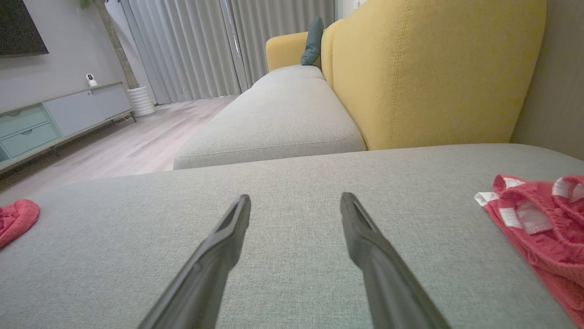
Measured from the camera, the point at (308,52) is 2.172 meters away.
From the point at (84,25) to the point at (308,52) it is 2.636 meters.
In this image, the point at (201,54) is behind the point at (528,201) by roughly 3.146 meters.
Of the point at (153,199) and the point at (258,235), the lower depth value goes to the point at (258,235).
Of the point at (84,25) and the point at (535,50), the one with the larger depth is the point at (84,25).
